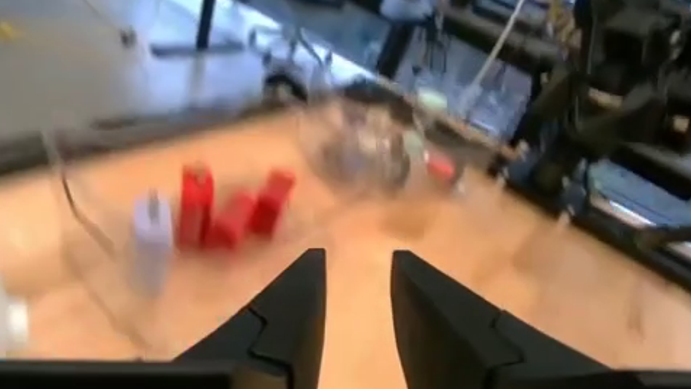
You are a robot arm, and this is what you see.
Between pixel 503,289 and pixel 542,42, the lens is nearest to pixel 503,289.
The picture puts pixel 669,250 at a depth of 71.9 cm.
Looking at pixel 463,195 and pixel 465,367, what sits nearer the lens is pixel 465,367.
